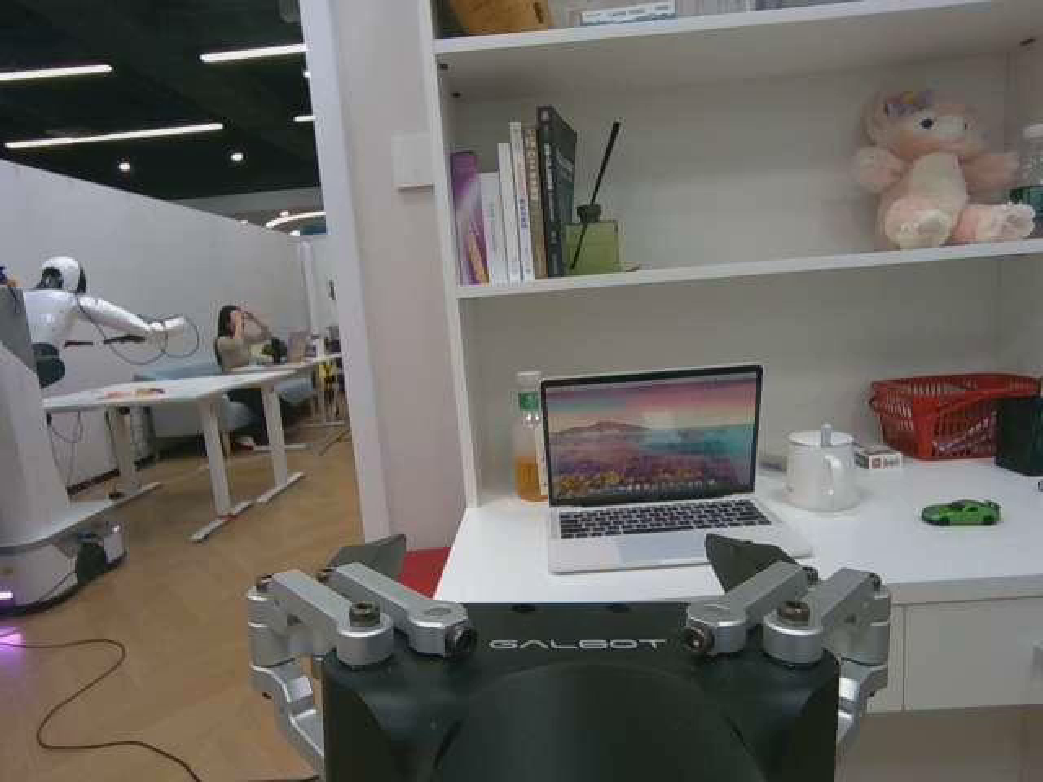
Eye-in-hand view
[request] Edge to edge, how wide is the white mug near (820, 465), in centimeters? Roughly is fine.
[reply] 8 centimeters
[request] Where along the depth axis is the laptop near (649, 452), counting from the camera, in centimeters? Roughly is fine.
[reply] 90 centimeters
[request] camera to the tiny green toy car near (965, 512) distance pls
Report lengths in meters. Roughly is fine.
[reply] 0.78 meters
